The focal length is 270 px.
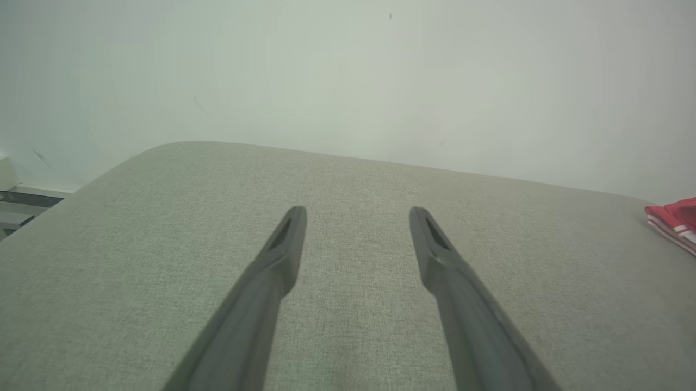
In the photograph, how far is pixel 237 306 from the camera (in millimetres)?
68

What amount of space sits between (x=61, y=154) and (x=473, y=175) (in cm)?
97.9

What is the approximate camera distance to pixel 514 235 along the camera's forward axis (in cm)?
31.5

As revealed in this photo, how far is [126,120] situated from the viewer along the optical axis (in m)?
0.60

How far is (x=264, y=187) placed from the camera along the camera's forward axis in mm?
333

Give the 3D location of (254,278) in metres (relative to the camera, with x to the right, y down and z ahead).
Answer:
(-0.027, 0.021, 0.076)

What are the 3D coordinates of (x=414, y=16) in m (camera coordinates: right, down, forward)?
(0.128, -0.380, 0.512)

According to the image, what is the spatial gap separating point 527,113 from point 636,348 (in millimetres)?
563

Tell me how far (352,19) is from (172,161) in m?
0.43

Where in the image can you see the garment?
(677, 220)

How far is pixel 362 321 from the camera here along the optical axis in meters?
0.20

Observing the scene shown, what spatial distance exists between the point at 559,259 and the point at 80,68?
930mm

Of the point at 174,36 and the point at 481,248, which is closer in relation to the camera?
the point at 481,248

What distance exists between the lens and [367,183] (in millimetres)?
376

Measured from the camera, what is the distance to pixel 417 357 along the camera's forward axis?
0.614ft

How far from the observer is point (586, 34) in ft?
1.73

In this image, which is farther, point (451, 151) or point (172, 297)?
point (451, 151)

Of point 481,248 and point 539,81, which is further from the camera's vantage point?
point 539,81
